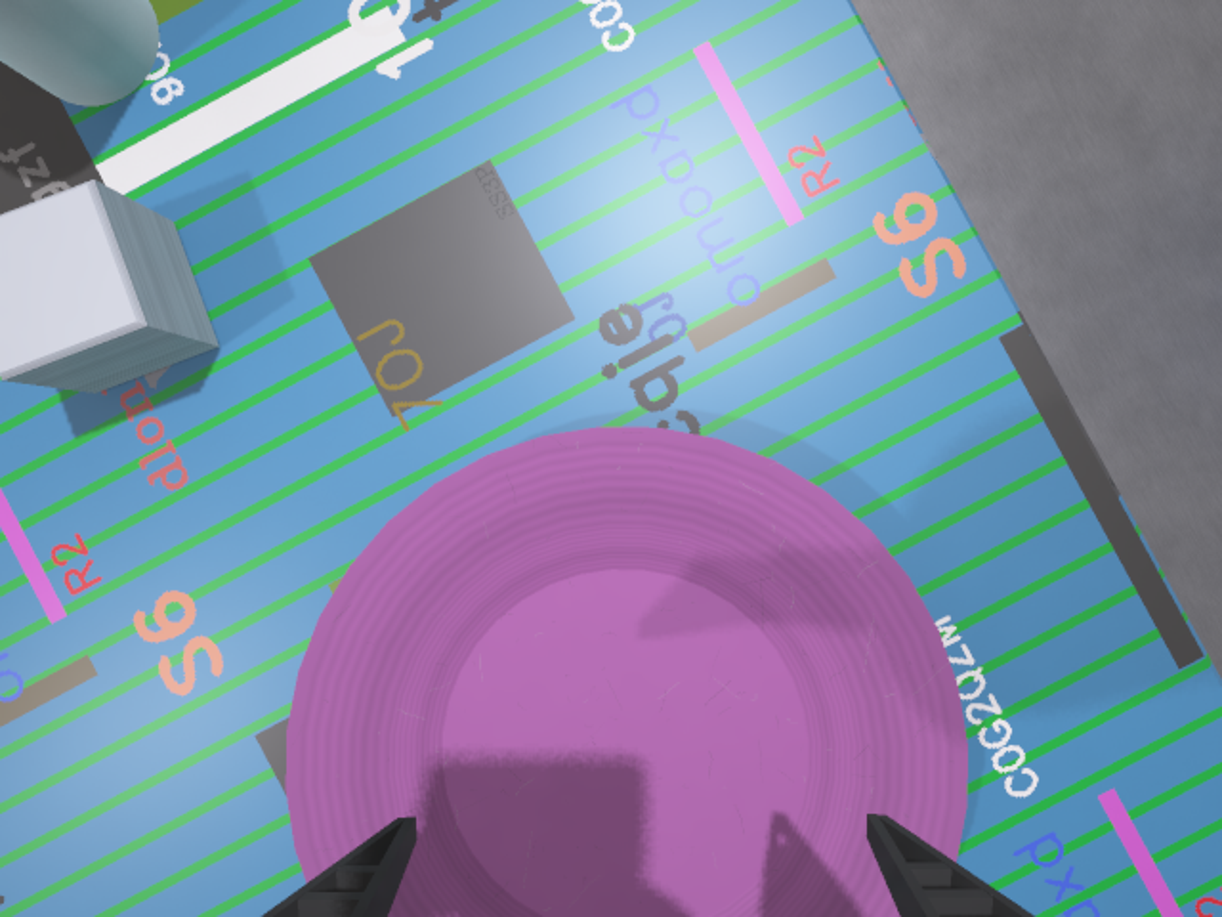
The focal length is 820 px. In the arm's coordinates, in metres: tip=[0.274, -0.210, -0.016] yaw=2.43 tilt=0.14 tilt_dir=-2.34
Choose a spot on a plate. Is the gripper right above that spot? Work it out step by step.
Plate: at (627, 692)
Spot straight below the gripper: (635, 711)
Error right in the image ≈ -0.003 m
Error up in the image ≈ 0.004 m
Image right, in the arm's axes = (cos(yaw), sin(yaw)) = (cos(2.43), sin(2.43)) = (-0.757, 0.653)
Image up, in the arm's axes = (-sin(yaw), cos(yaw)) = (-0.653, -0.757)
Move = error right × image right + error up × image up = -0.003 × (-0.757, 0.653) + 0.004 × (-0.653, -0.757) = (0.000, -0.005) m
New position = tip + move = (0.274, -0.210) + (0.000, -0.005) = (0.274, -0.215) m
Length of the move = √(0.000² + (-0.005)²) = 0.005 m
Lined up (within 0.02 m)? 0.005 < 0.02, so yes
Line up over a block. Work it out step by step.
Block: at (94, 293)
Spot straight below the gripper: (635, 711)
Error right in the image ≈ -0.119 m
Error up in the image ≈ 0.102 m
Image right, in the arm's axes = (cos(yaw), sin(yaw)) = (cos(2.43), sin(2.43)) = (-0.757, 0.653)
Image up, in the arm's axes = (-sin(yaw), cos(yaw)) = (-0.653, -0.757)
Move = error right × image right + error up × image up = -0.119 × (-0.757, 0.653) + 0.102 × (-0.653, -0.757) = (0.023, -0.155) m
New position = tip + move = (0.274, -0.210) + (0.023, -0.155) = (0.297, -0.365) m
Length of the move = √(0.023² + (-0.155)²) = 0.157 m
Already lined up (within 0.02 m)? 0.157 ≥ 0.02, so no
